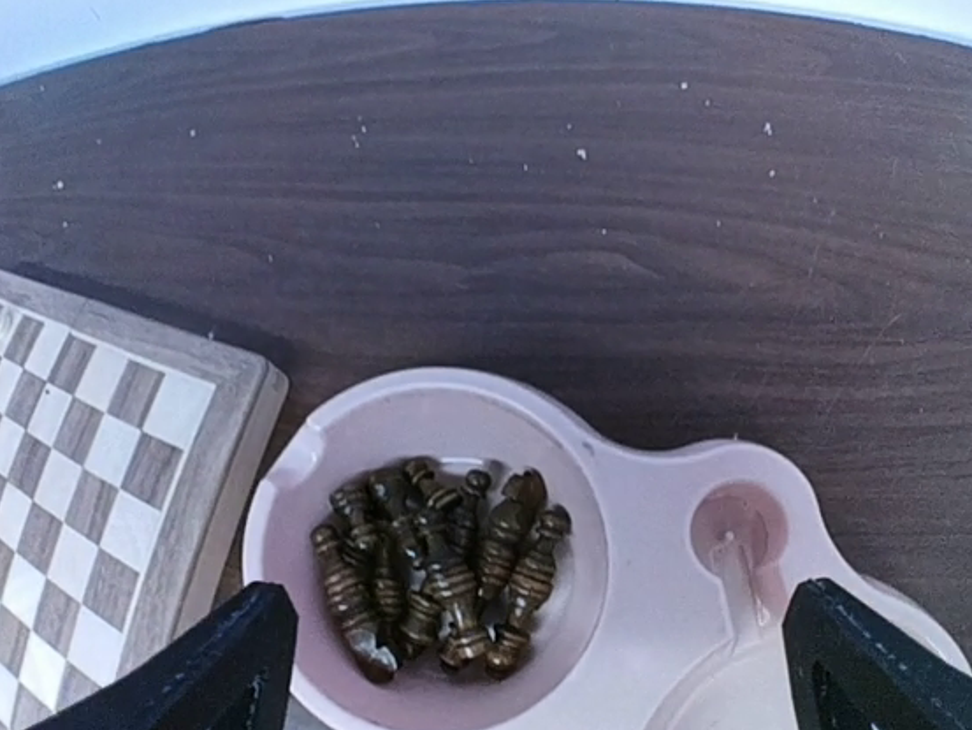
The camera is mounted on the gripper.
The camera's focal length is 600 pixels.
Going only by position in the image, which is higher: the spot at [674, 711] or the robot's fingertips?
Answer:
The robot's fingertips.
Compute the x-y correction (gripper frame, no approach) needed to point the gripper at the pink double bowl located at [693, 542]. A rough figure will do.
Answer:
Right 50 mm / down 53 mm.
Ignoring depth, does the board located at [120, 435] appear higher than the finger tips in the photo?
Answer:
Yes.
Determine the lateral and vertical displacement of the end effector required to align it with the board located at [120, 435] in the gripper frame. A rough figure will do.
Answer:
Left 202 mm / down 65 mm.
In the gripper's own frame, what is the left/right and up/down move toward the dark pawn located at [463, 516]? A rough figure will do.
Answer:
Left 29 mm / down 74 mm.
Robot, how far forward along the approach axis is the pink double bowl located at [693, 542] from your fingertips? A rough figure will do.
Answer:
70 mm.
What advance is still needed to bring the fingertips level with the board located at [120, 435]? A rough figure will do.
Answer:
130 mm.
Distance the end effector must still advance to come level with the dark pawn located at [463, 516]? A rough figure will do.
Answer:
107 mm.
